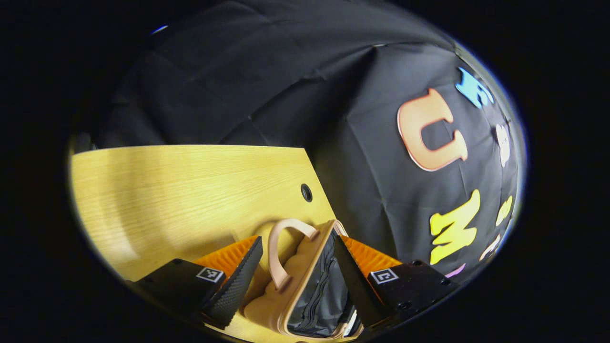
point (251, 222)/point (192, 246) farther from lens: Point (251, 222)
camera distance difference point (262, 115) vs point (327, 86): 7.7 centimetres
estimated 3D distance, point (327, 86) to point (236, 84): 27.2 centimetres
point (360, 275) z distance from camera: 6.9 centimetres
point (236, 84) camera depth: 30.7 centimetres
camera depth of point (222, 122): 40.8 centimetres
